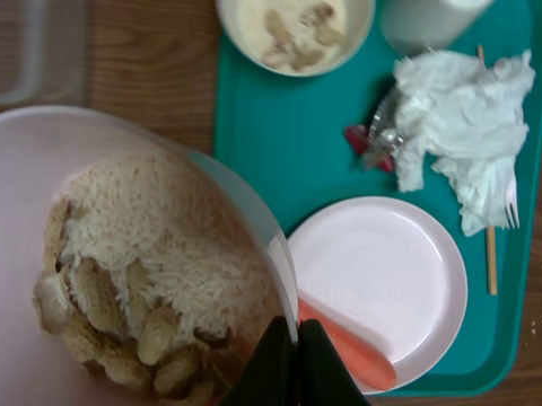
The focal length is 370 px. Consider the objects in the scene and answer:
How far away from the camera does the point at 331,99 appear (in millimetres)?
331

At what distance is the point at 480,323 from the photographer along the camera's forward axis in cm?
35.5

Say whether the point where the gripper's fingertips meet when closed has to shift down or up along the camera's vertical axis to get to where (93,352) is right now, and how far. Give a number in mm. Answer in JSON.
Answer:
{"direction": "down", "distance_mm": 22}

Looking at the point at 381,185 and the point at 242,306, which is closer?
the point at 242,306

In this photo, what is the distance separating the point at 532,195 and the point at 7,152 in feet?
1.284

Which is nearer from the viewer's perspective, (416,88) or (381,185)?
(416,88)

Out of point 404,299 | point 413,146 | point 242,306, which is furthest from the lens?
point 404,299

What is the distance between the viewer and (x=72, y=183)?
144mm

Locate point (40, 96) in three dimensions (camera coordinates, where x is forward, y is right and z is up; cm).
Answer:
(32.7, -19.8, 9.2)

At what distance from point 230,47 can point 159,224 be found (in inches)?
9.05

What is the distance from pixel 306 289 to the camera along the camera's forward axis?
0.344 m

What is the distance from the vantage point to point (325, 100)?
331mm

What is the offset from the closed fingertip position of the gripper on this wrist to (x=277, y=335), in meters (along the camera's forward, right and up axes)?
(-0.015, -0.004, 0.005)

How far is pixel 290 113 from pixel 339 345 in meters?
0.213

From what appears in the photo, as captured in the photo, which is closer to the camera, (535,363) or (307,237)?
(307,237)

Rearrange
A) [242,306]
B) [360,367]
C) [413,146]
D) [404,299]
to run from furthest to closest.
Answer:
[404,299], [360,367], [413,146], [242,306]

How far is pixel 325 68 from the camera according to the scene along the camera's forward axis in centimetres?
29.1

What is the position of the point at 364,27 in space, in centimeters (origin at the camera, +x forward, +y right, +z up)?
(28.4, 7.4, 13.8)

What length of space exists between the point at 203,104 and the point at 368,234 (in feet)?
0.627

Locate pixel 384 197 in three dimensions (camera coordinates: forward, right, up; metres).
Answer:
(0.318, 0.100, 0.004)

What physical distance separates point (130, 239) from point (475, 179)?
0.295 m

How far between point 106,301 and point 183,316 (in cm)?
3.0

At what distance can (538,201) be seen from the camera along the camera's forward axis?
0.346 metres

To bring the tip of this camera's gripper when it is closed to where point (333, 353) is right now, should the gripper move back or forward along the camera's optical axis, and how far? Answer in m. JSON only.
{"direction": "back", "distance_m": 0.024}

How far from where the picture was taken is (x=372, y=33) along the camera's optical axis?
0.326 m

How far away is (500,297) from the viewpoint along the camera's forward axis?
351 millimetres

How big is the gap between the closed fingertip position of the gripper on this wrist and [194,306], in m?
0.058
